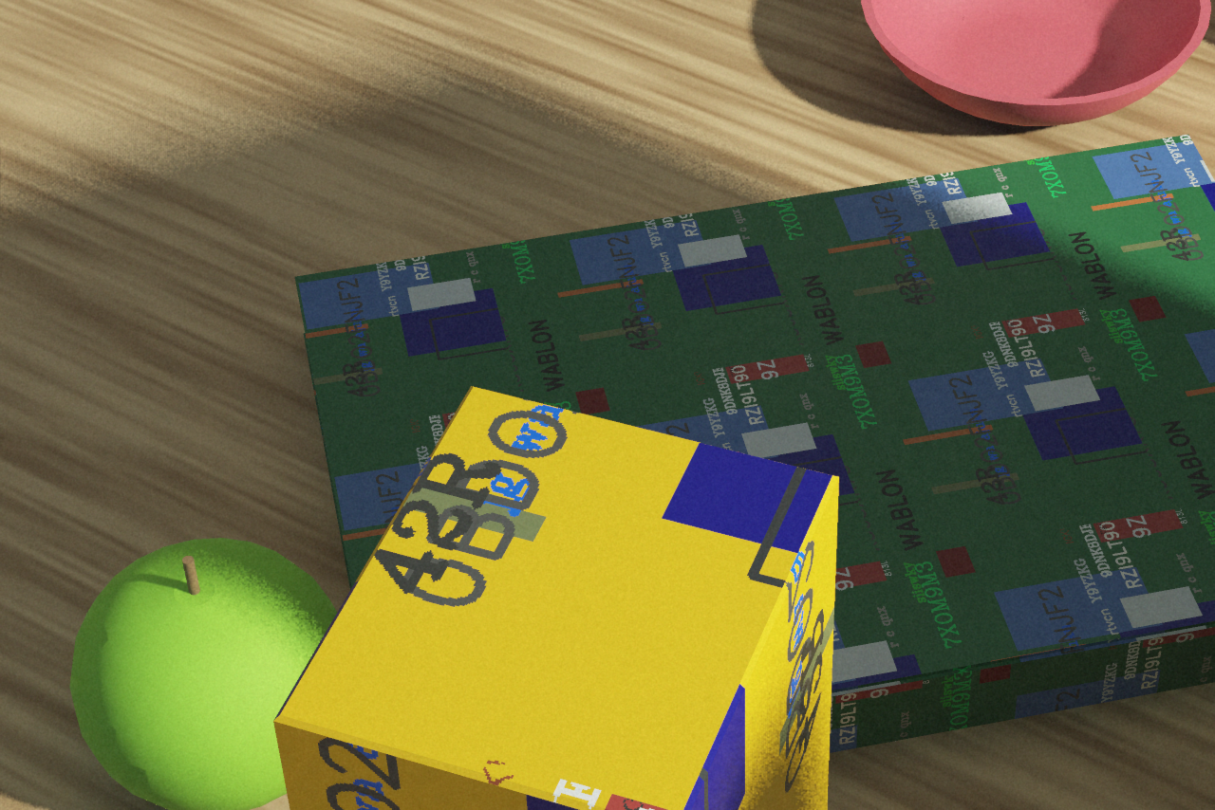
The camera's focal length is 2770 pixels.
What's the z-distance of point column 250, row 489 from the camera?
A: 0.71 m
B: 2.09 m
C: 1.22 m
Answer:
A: 0.71 m
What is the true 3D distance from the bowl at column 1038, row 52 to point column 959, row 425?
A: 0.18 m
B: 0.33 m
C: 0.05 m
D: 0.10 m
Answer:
A: 0.18 m
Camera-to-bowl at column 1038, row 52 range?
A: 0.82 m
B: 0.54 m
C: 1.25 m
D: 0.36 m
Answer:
A: 0.82 m
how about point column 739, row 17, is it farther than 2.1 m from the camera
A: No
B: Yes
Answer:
A: No
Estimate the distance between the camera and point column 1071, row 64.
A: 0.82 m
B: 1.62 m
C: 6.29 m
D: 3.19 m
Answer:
A: 0.82 m
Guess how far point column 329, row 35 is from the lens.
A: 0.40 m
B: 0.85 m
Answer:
B: 0.85 m
